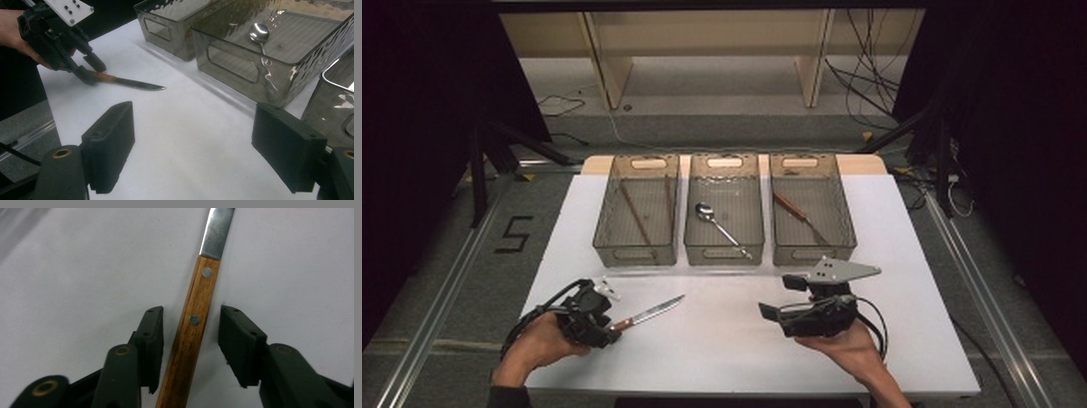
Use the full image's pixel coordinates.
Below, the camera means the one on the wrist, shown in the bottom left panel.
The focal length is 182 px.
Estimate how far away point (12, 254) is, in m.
0.111
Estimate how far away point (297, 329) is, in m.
0.109
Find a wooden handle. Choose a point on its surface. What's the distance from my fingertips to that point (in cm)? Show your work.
Where the fingertips would meet: pixel (192, 320), depth ~ 11.4 cm
Wooden handle: pixel (193, 328), depth ~ 10.2 cm
Forward = object depth - fingertip depth = 10.2 - 11.4 = -1.2 cm
Right of the fingertips ~ 0.0 cm
Down from the fingertips ~ 0.4 cm
Straight-line distance = sqrt(forward**2 + right**2 + down**2) = sqrt((-1.2)**2 + 0.0**2 + 0.4**2) = 1.3 cm
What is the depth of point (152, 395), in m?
0.105
